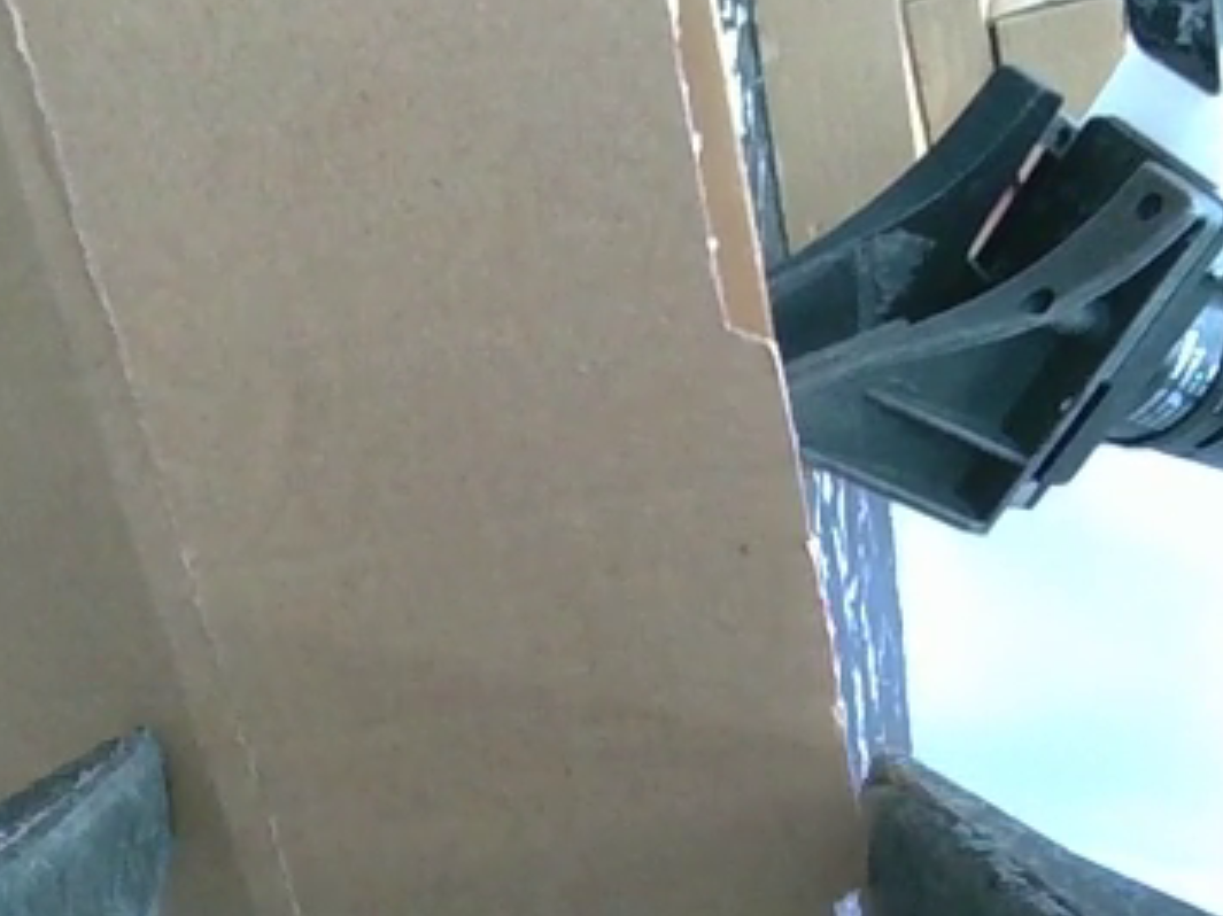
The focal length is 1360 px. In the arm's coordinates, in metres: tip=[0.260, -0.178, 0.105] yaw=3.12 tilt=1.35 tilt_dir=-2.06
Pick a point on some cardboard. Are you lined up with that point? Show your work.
Cardboard: at (167, 218)
Going straight down, the gripper lands at: (503, 779)
Offset right in the image: about -0.043 m
Offset up in the image: about 0.050 m
Image right, in the arm's axes = (cos(yaw), sin(yaw)) = (cos(3.12), sin(3.12)) = (-1.000, 0.022)
Image up, in the arm's axes = (-sin(yaw), cos(yaw)) = (-0.022, -1.000)
Move = offset right * image right + offset up * image up = -0.043 * (-1.000, 0.022) + 0.050 * (-0.022, -1.000) = (0.042, -0.051) m
Target = tip + move = (0.260, -0.178) + (0.042, -0.051) = (0.302, -0.229) m
Length of the move = sqrt(0.042^2 + (-0.051)^2) = 0.066 m
Lined up (within 0.02 m)? 0.066 >= 0.02, so no
